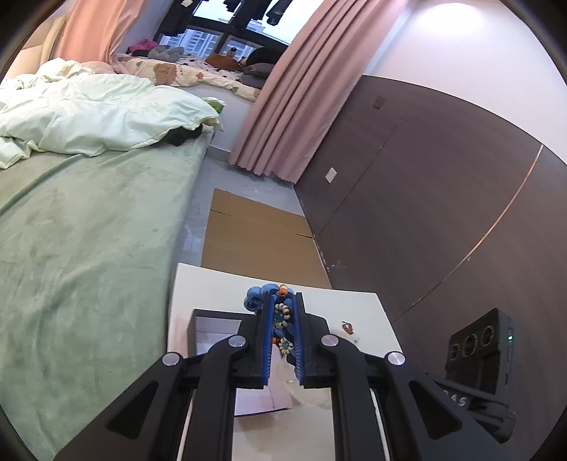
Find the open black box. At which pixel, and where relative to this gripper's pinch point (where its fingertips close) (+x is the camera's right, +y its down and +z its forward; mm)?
(215, 314), offset (-76, 46, 98)

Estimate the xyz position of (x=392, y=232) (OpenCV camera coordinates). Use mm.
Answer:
(500, -50, 909)

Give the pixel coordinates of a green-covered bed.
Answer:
(88, 231)

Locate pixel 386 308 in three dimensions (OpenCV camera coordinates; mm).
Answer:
(446, 282, 838)

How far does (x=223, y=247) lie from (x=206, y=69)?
5.623 feet

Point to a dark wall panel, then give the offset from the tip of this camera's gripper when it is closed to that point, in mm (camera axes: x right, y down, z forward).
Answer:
[425,213], offset (594, -159, 634)

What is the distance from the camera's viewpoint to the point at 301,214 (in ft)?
5.410

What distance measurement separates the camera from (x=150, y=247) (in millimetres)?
306

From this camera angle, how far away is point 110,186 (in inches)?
13.30

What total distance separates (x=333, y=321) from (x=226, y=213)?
1.001 meters

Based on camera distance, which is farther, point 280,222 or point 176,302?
point 280,222

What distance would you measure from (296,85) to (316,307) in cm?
149.4

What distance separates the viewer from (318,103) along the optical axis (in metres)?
1.383

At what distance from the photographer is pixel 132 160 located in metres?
0.428

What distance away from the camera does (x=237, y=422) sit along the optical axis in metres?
0.186

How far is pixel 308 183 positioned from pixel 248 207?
1.955 feet

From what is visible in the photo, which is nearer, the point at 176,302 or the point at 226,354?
the point at 226,354

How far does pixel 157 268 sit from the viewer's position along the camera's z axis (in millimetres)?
293

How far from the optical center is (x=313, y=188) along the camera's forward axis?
163.1 centimetres

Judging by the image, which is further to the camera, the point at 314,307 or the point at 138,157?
the point at 138,157
